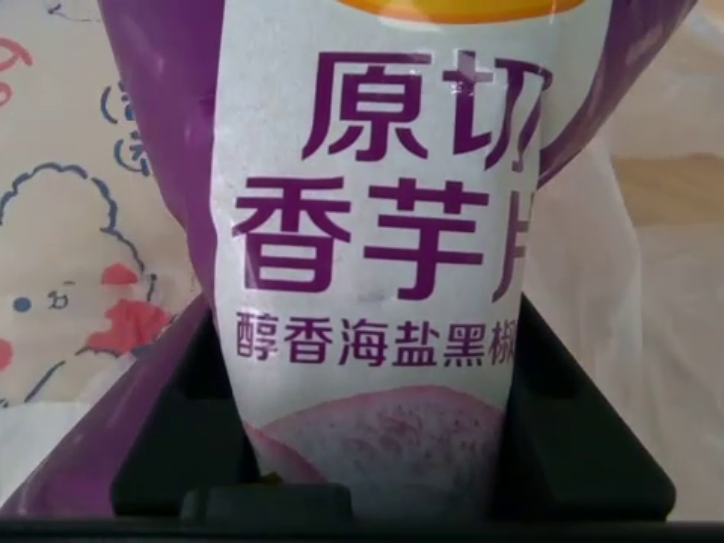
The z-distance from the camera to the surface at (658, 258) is 19.6 centimetres.
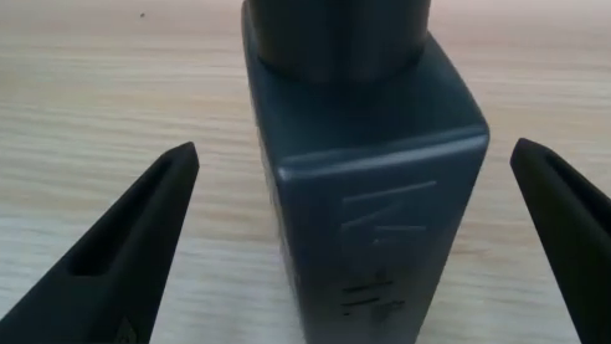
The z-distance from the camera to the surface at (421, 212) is 7.0 centimetres.
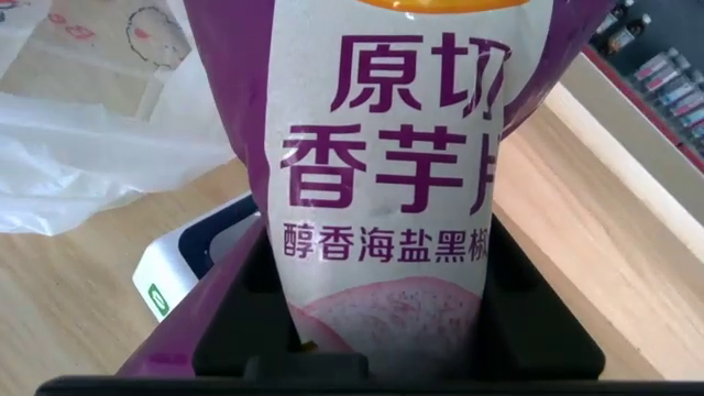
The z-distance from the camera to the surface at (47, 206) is 17.1 centimetres.
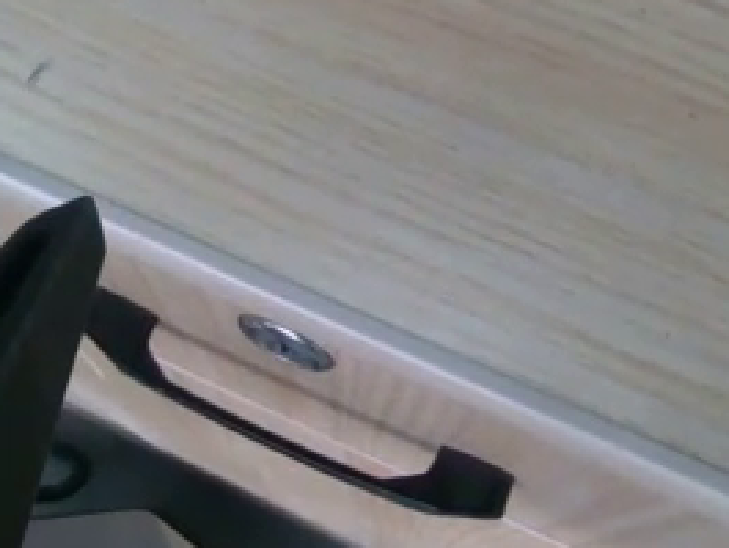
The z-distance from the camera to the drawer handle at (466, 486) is 23.9 centimetres.
